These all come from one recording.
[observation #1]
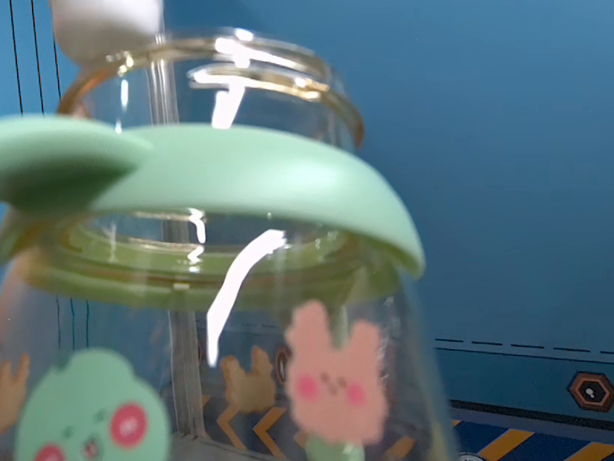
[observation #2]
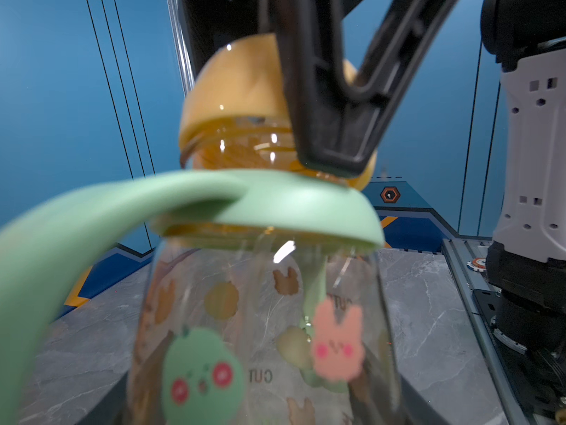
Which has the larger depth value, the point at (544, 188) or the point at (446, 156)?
point at (446, 156)
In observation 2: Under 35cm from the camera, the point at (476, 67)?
No.
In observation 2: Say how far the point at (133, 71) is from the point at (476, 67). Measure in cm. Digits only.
80.8
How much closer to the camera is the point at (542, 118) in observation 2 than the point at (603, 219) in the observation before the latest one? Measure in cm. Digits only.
41.5
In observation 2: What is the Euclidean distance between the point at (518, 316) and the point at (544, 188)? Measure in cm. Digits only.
17.0
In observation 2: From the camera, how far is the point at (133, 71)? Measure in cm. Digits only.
60.4
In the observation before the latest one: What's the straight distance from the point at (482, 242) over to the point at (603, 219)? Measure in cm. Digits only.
12.5
